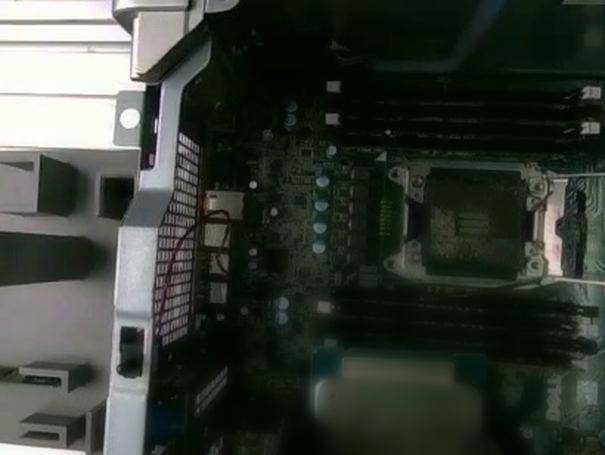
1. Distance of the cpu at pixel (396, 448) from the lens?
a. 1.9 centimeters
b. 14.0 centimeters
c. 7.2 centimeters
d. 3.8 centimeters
b
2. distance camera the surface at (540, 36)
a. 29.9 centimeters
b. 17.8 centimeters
a
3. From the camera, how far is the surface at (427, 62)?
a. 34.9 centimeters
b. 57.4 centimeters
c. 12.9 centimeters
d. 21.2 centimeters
a
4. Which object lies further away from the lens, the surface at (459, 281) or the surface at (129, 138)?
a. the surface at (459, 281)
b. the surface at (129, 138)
a
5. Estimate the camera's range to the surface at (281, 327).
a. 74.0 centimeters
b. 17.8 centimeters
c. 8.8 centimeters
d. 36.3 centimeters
d
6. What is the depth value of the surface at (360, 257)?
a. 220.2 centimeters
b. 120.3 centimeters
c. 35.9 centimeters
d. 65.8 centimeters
c
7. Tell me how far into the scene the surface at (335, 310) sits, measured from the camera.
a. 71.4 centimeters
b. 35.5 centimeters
b
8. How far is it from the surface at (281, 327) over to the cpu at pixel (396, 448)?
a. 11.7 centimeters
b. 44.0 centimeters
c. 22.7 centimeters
c
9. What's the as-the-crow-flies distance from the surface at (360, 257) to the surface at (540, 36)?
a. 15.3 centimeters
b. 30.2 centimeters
a
